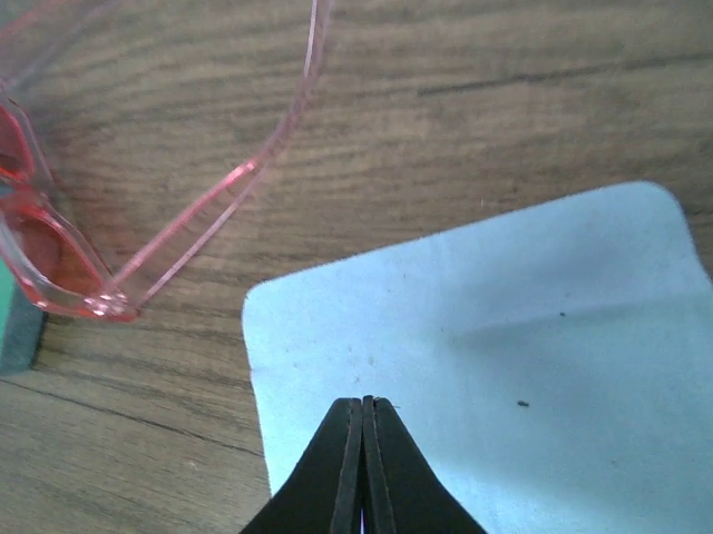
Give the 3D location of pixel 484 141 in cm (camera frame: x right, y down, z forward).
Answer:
(3.8, -3.7, 12.8)

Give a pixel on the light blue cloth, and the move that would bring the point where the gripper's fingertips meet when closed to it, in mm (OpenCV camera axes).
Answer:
[501, 335], offset (40, -15, 27)

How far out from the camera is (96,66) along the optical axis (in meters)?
0.20

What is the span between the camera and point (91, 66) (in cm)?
20.6

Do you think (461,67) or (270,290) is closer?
(461,67)

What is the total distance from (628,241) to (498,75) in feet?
0.20

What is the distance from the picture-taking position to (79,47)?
0.21 meters

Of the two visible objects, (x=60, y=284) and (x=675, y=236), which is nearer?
(x=675, y=236)

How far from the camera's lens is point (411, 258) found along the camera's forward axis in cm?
13.4

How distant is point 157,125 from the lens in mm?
184

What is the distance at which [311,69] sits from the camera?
0.15 meters

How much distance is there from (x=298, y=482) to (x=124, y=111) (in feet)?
0.63

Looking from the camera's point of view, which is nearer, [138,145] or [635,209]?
[635,209]

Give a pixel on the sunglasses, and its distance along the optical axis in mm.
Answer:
(67, 268), 199 mm

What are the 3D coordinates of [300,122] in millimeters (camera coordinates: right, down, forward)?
(-19, -51, 155)

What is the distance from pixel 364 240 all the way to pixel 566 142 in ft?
0.21

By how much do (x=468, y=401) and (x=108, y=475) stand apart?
15.3 centimetres

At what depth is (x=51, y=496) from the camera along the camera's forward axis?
7.51 inches

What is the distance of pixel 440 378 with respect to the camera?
5.02 inches
